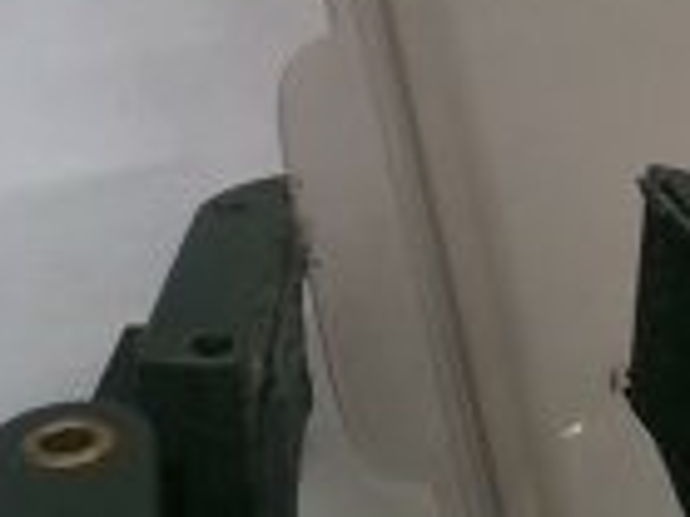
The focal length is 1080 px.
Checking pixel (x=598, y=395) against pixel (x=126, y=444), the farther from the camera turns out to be pixel (x=598, y=395).
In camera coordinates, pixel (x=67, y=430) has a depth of 7 cm.
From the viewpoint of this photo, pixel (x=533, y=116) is 14 cm away.
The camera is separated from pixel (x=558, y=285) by 13 cm.
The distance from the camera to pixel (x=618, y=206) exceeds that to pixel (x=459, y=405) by 3 cm.
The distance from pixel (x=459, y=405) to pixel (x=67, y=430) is 5 cm.
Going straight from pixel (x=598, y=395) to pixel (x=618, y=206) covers 3 cm.
